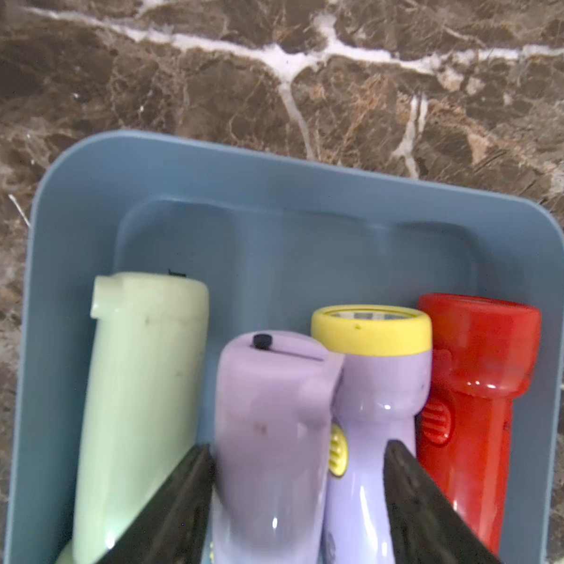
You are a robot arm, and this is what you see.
Query: When packing items in order from the camera's right side to its left side, would the gripper be packed after the red flashlight @ [477, 381]?
Result: Yes.
Query: A box must be placed so both the red flashlight @ [477, 381] and the pale green flashlight @ [139, 381] are to its right in the image. Which one should it sit just beside, the pale green flashlight @ [139, 381] or the red flashlight @ [477, 381]?
Result: The pale green flashlight.
Query: If the pale green flashlight @ [139, 381] were reflected across the gripper in the camera view, which side of the gripper would it end up on, right or left?
Result: Right.
